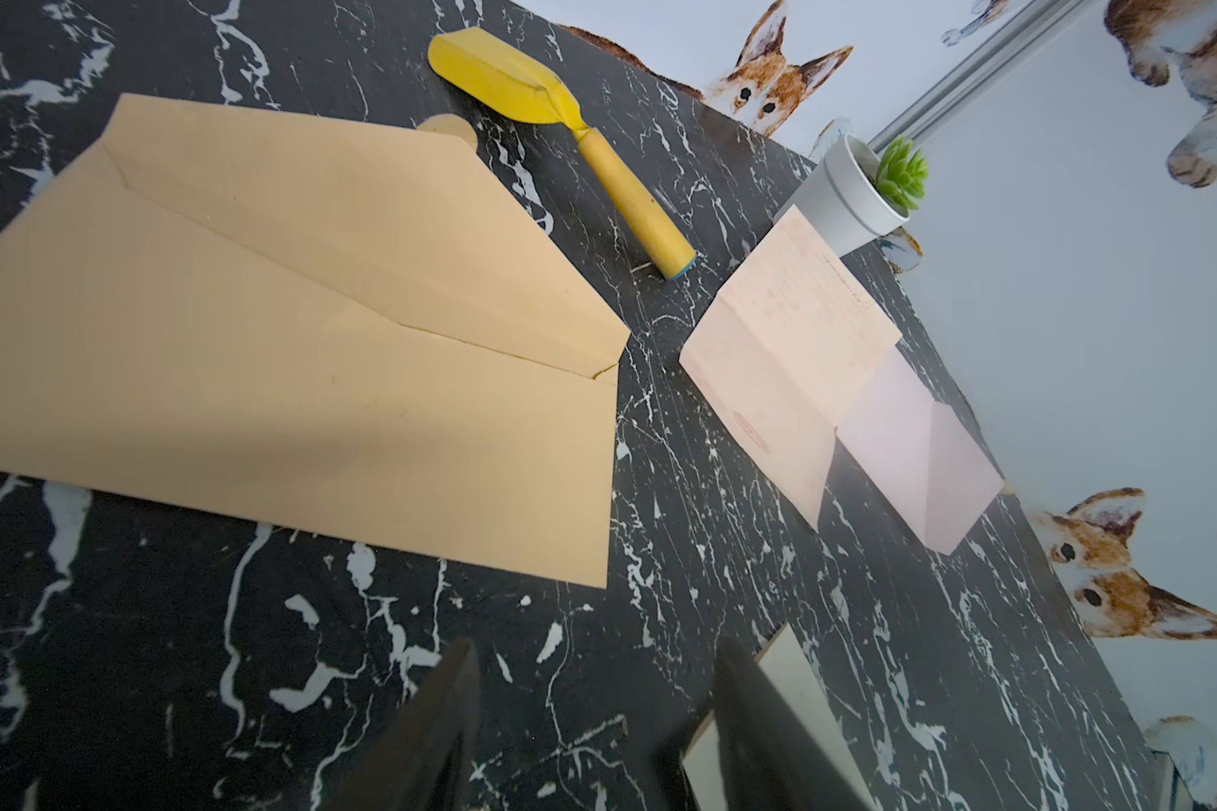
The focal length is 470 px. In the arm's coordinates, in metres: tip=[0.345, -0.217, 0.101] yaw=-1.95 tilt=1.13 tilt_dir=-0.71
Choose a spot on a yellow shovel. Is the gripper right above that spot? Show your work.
Yellow shovel: at (474, 61)
Spot straight below the gripper: (448, 683)
Error right in the image: about -0.043 m, ignoring height (the point only appears right of the landing spot because of the viewpoint)
Error up in the image: about 0.291 m
Image right, in the arm's axes = (cos(yaw), sin(yaw)) = (cos(-1.95), sin(-1.95)) = (-0.370, -0.929)
Image up, in the arm's axes = (-sin(yaw), cos(yaw)) = (0.929, -0.370)
Move = error right * image right + error up * image up = -0.043 * (-0.370, -0.929) + 0.291 * (0.929, -0.370) = (0.286, -0.068) m
Target = tip + move = (0.345, -0.217) + (0.286, -0.068) = (0.631, -0.285) m
Length of the move = sqrt(0.286^2 + (-0.068)^2) = 0.294 m
Lined up (within 0.02 m)? 0.294 >= 0.02, so no
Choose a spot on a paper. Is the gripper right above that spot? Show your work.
Paper: at (785, 666)
Spot straight below the gripper: (448, 683)
Error right in the image: about 0.169 m
Error up in the image: about 0.011 m
Image right, in the arm's axes = (cos(yaw), sin(yaw)) = (cos(-1.95), sin(-1.95)) = (-0.370, -0.929)
Image up, in the arm's axes = (-sin(yaw), cos(yaw)) = (0.929, -0.370)
Move = error right * image right + error up * image up = 0.169 * (-0.370, -0.929) + 0.011 * (0.929, -0.370) = (-0.052, -0.161) m
Target = tip + move = (0.345, -0.217) + (-0.052, -0.161) = (0.293, -0.378) m
Length of the move = sqrt((-0.052)^2 + (-0.161)^2) = 0.169 m
Lined up (within 0.02 m)? 0.169 >= 0.02, so no
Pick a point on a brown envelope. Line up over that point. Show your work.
Brown envelope: at (277, 322)
Spot straight below the gripper: (448, 683)
Error right in the image: about -0.082 m
Error up in the image: about 0.105 m
Image right, in the arm's axes = (cos(yaw), sin(yaw)) = (cos(-1.95), sin(-1.95)) = (-0.370, -0.929)
Image up, in the arm's axes = (-sin(yaw), cos(yaw)) = (0.929, -0.370)
Move = error right * image right + error up * image up = -0.082 * (-0.370, -0.929) + 0.105 * (0.929, -0.370) = (0.128, 0.037) m
Target = tip + move = (0.345, -0.217) + (0.128, 0.037) = (0.473, -0.180) m
Length of the move = sqrt(0.128^2 + 0.037^2) = 0.133 m
Lined up before moving (within 0.02 m)? 0.133 >= 0.02, so no
